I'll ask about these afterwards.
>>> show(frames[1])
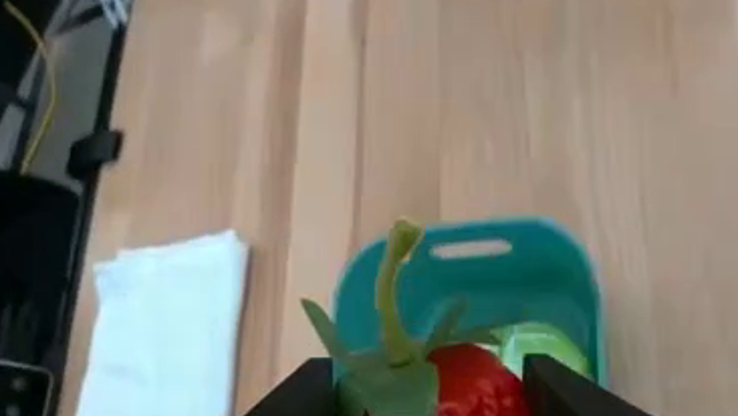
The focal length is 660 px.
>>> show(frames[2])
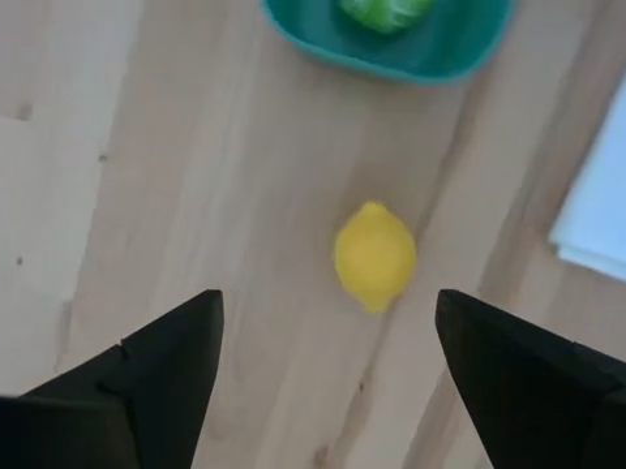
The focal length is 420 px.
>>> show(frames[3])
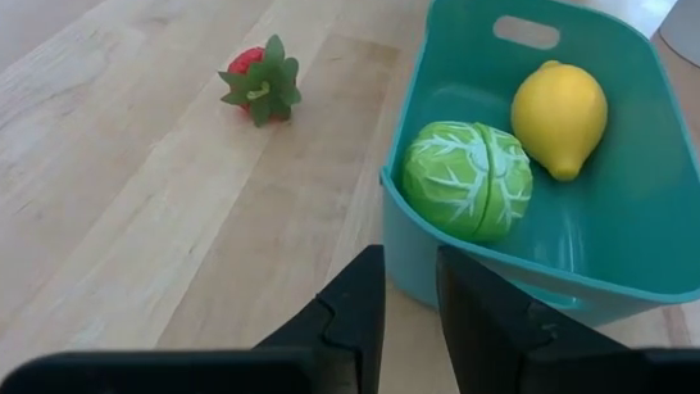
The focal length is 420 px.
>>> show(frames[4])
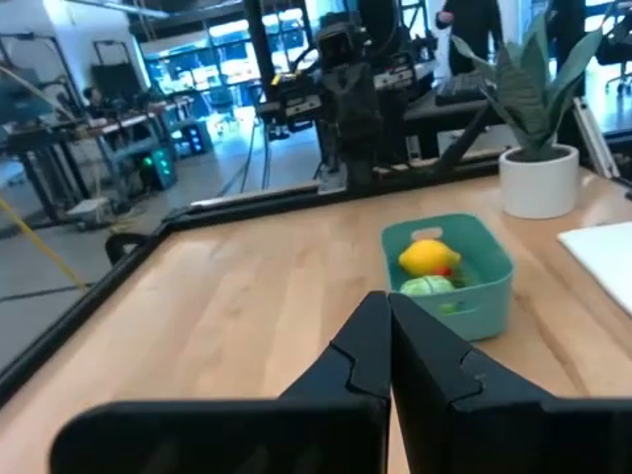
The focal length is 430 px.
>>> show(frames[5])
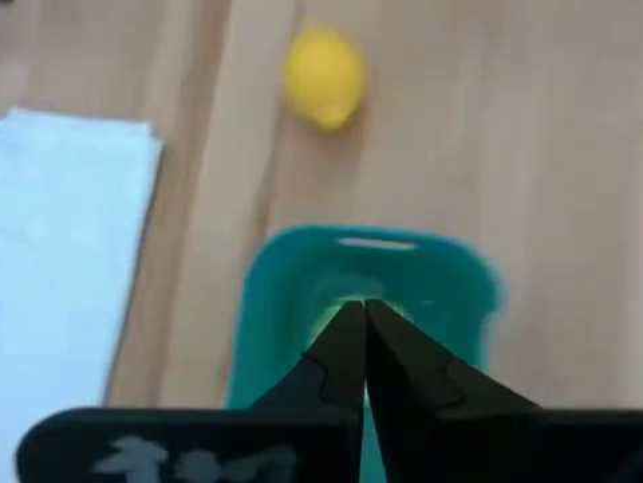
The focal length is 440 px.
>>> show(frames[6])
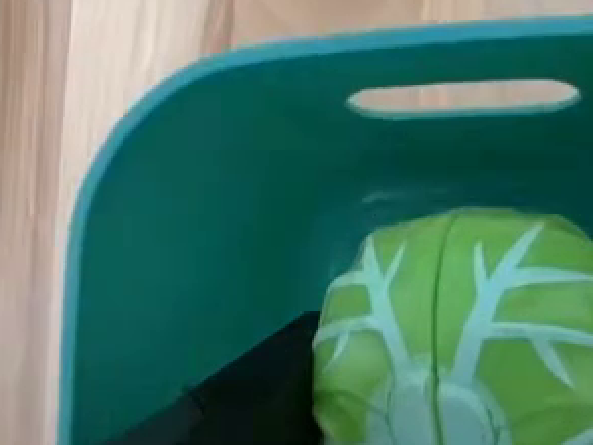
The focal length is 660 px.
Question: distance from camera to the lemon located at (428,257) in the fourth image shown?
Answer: The depth is 41.1 centimetres.

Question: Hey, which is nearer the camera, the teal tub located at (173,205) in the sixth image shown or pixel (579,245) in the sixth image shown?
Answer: That would be pixel (579,245) in the sixth image shown.

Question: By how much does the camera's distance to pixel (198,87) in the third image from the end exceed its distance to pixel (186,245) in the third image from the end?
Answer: I'd say 397.7 centimetres.

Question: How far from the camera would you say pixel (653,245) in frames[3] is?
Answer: Depth: 13.9 centimetres.

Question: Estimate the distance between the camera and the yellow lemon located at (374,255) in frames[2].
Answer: 21.4 centimetres.

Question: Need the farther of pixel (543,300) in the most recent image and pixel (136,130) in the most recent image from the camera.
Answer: My answer is pixel (136,130) in the most recent image.

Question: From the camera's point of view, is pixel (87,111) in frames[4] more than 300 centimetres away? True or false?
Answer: True

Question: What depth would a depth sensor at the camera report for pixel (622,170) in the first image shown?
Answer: Its depth is about 28.9 centimetres.

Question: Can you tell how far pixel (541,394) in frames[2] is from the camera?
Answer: That's 7.1 centimetres.

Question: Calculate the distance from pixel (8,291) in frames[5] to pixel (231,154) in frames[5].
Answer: The distance is about 15.9 centimetres.

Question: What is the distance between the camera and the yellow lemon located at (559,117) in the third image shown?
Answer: Approximately 18.0 centimetres.

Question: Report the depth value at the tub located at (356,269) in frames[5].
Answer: The tub located at (356,269) in frames[5] sits about 22.4 centimetres away.

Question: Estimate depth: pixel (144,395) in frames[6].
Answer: The camera is 10.6 centimetres from pixel (144,395) in frames[6].

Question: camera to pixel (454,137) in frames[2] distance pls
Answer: 24.1 centimetres or so.

